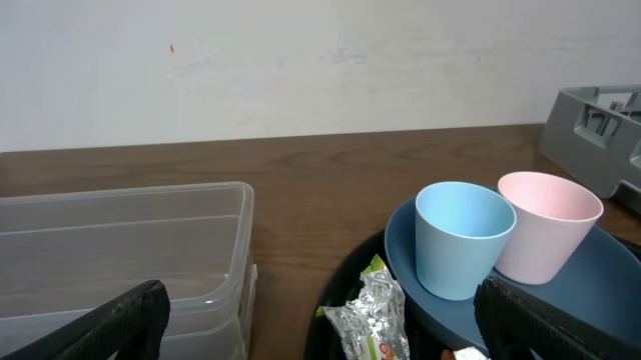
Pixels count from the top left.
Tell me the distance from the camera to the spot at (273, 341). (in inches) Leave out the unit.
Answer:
10.3
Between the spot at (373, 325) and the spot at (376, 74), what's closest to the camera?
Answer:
spot at (373, 325)
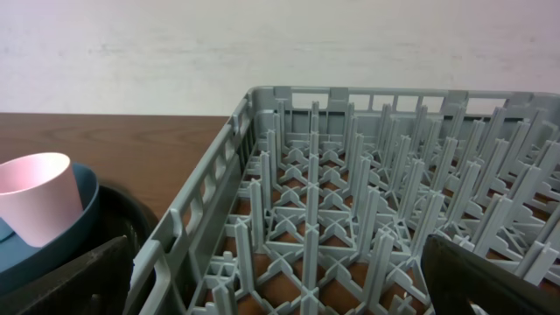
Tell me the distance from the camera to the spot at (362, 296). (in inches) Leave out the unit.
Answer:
9.9
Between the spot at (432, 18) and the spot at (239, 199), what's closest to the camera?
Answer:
spot at (239, 199)
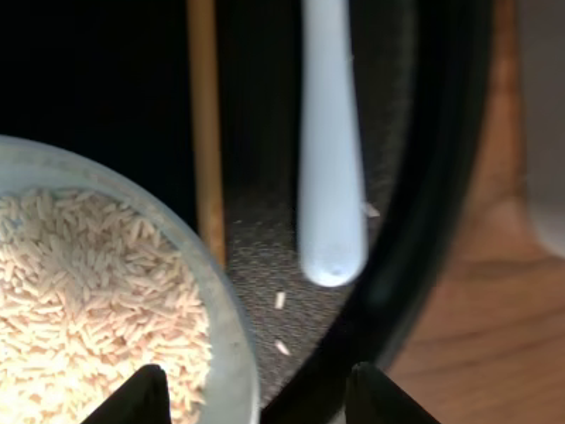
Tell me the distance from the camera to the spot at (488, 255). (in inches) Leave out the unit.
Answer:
6.8
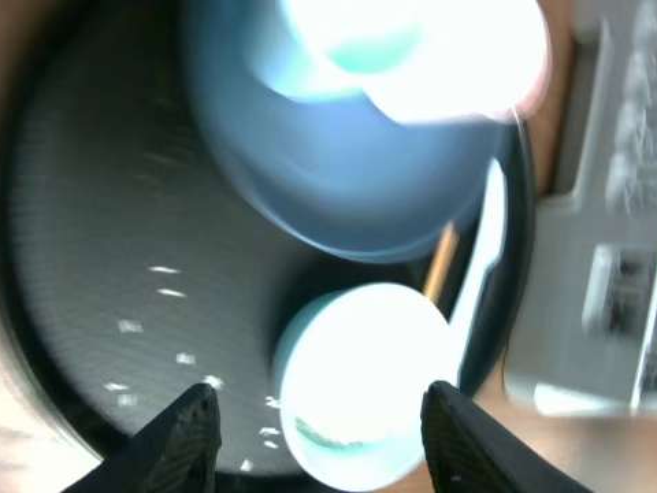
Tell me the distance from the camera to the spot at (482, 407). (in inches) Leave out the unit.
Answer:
14.7
